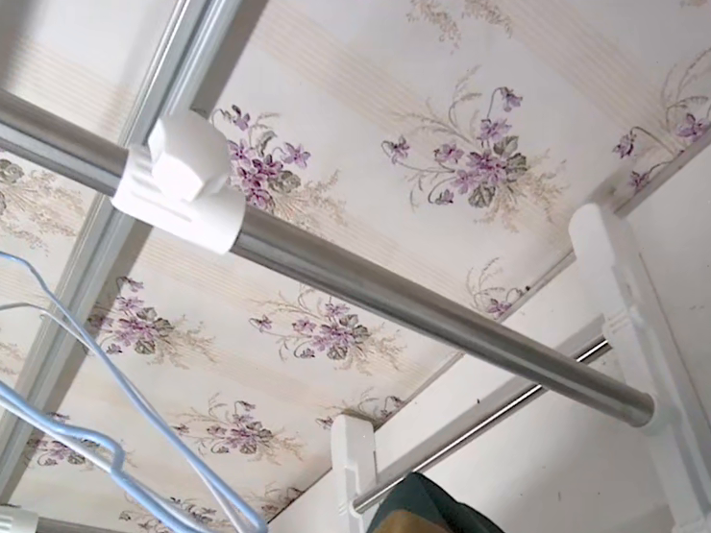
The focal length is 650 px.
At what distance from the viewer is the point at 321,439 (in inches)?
32.32

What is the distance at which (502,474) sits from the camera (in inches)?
23.15

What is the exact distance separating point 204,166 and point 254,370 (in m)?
0.500

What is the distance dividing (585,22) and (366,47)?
166 mm

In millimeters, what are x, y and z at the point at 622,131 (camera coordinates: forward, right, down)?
(584, 226, -102)

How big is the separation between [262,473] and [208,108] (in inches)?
19.71

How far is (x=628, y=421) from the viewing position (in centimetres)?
42.8

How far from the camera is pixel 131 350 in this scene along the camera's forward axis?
0.695m

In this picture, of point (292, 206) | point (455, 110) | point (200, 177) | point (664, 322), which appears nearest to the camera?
point (200, 177)

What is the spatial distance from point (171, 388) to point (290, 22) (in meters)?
0.412

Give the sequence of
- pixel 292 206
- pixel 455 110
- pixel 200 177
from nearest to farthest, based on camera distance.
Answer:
pixel 200 177 → pixel 455 110 → pixel 292 206

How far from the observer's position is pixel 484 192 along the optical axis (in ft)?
2.011

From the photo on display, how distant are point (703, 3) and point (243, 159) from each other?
37.1 centimetres

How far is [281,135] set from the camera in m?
0.564

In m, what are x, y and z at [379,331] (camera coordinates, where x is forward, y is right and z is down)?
(0.712, 0.026, 0.071)

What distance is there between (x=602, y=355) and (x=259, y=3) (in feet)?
1.219

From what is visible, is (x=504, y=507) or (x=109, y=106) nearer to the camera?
(x=109, y=106)

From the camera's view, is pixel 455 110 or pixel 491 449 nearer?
pixel 455 110

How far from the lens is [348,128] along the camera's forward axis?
56.4 cm

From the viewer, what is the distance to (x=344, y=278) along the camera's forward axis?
0.317 m

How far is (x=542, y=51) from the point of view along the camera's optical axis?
0.539 meters

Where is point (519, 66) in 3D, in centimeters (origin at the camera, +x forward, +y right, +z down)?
(54.5, 12.8, -14.1)

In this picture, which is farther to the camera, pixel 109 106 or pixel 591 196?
pixel 591 196
